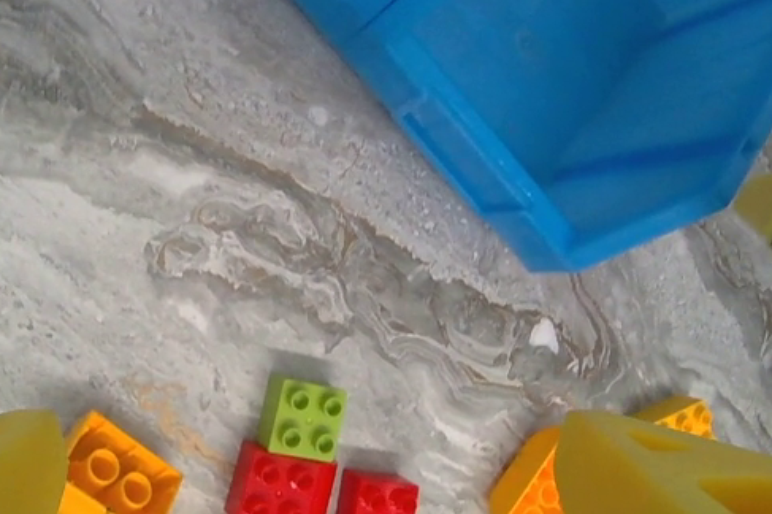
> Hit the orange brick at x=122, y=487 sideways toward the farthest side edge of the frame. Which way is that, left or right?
right
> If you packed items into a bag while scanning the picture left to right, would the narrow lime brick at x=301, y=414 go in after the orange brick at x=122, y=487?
yes
